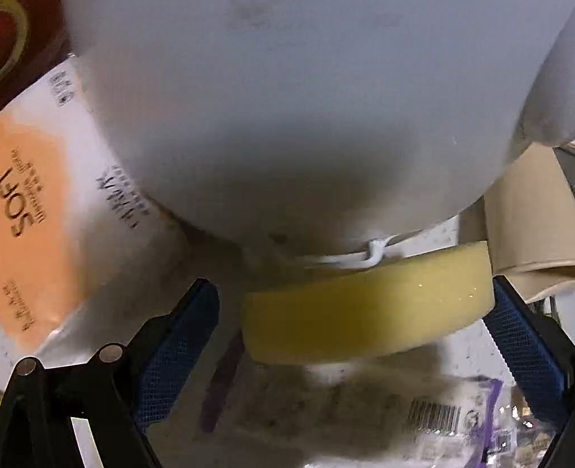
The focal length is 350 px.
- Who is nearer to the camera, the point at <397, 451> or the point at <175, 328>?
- the point at <175, 328>
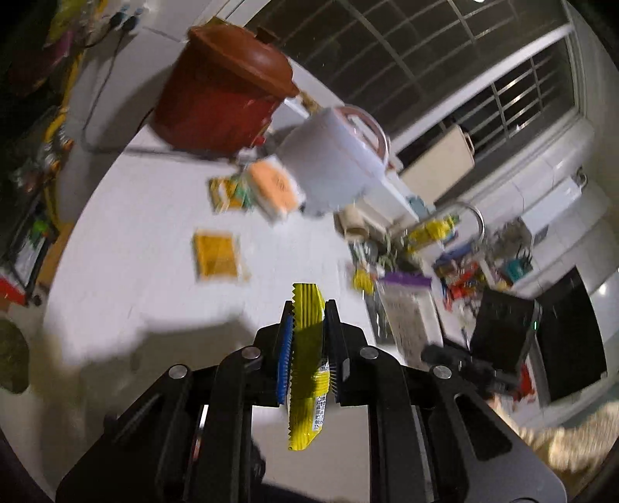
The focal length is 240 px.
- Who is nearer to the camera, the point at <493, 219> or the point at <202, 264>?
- the point at <202, 264>
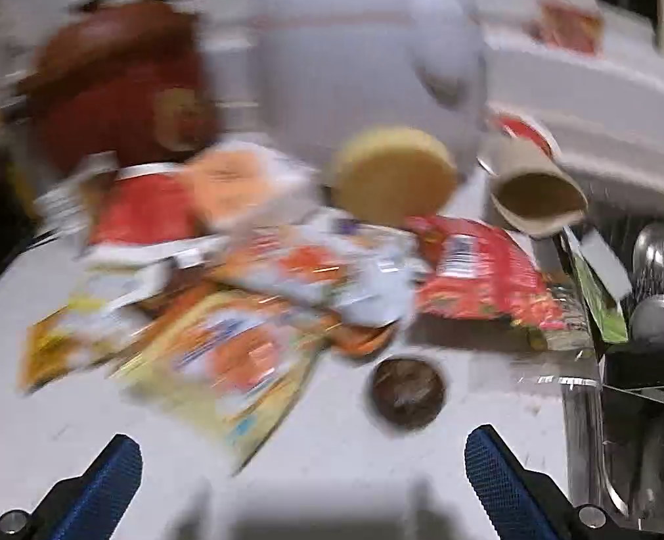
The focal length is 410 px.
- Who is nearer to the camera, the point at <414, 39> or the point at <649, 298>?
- the point at <414, 39>
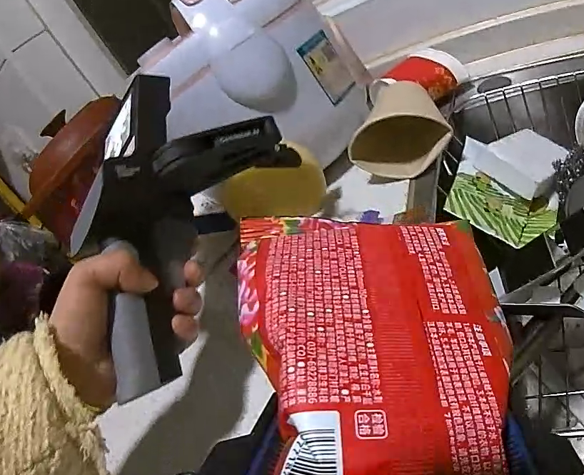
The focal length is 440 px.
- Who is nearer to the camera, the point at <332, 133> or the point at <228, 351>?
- the point at <228, 351>
